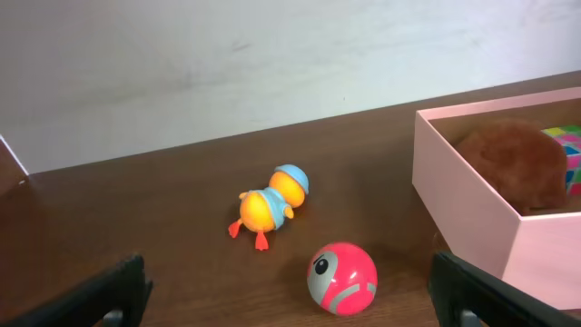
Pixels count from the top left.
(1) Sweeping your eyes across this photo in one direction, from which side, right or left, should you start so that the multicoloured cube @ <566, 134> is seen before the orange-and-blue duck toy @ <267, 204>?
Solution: right
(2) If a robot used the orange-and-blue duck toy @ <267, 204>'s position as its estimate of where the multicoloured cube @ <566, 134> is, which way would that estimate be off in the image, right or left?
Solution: left
